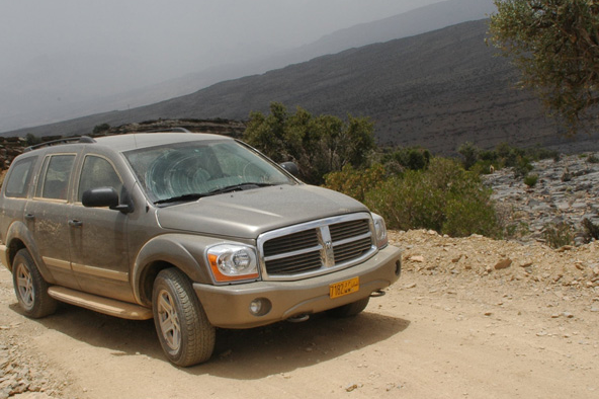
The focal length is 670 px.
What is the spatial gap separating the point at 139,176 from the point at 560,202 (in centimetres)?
2131

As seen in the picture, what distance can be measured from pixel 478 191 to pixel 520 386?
27.9ft

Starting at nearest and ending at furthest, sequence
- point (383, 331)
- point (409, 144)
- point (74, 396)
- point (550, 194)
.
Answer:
1. point (74, 396)
2. point (383, 331)
3. point (550, 194)
4. point (409, 144)

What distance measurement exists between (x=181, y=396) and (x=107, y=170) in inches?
100

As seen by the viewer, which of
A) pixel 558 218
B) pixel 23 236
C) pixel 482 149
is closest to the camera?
pixel 23 236

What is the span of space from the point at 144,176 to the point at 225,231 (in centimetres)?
132

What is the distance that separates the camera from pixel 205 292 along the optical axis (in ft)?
17.2

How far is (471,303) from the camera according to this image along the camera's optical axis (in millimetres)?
7353

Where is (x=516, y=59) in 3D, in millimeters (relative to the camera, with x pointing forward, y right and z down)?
(15828, 5069, -3280)

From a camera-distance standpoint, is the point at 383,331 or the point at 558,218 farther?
the point at 558,218

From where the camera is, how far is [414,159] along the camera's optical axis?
38595 mm

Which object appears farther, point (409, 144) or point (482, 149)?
point (409, 144)

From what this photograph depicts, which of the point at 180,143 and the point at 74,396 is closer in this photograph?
the point at 74,396

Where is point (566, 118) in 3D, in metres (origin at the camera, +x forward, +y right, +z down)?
(16.42, 6.44, -1.95)

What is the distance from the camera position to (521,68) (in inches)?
622

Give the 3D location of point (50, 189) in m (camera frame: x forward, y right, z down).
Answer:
(7.34, -2.77, -0.11)

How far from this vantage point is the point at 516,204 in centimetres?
2501

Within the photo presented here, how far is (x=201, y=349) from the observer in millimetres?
5462

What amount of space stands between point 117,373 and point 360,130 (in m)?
25.1

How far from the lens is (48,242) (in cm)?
723

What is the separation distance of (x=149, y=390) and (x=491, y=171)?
38.4 metres

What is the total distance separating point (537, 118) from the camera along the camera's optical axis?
67.9 metres

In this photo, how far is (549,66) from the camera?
15.3m
